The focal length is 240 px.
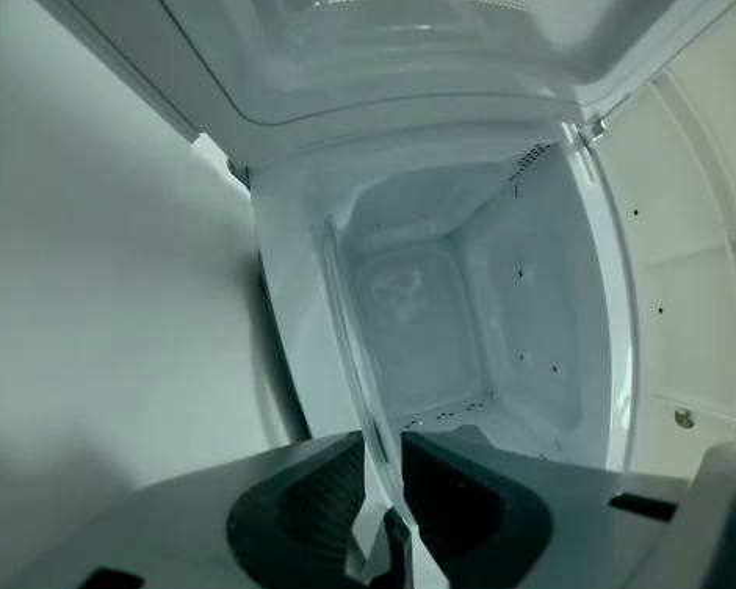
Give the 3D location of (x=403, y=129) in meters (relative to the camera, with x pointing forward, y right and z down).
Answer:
(0.107, 0.017, -0.085)

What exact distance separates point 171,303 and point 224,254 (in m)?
0.051

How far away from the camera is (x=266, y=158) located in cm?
10.9

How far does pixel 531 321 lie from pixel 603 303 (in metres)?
0.120

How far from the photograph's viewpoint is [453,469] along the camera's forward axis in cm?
6.1

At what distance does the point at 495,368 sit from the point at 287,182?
0.372 metres

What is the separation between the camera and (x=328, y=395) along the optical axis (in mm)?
126

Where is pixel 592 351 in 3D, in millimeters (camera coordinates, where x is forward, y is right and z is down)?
(139, 179, 43)

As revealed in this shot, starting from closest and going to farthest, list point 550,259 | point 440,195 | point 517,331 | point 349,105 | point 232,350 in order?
point 349,105 → point 232,350 → point 550,259 → point 440,195 → point 517,331

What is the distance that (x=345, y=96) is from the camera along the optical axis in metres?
0.080

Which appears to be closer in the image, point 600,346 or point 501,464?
point 501,464

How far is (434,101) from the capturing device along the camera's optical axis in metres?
0.090

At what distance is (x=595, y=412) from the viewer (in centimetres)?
13.6

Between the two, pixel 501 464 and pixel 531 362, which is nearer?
pixel 501 464

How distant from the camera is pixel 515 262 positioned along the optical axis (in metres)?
0.239

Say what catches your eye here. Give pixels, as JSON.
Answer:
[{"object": "clear glass turntable plate", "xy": [354, 367]}]

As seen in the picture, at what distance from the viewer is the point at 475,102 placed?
9.2 centimetres
